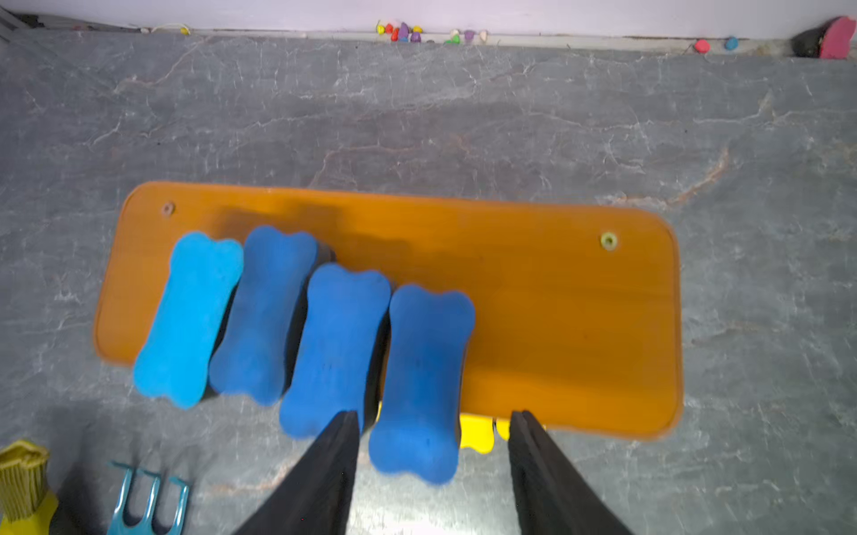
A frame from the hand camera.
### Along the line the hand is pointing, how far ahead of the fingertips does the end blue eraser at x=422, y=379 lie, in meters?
around 0.026 meters

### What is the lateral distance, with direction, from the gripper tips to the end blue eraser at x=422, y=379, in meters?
left: 0.004 meters

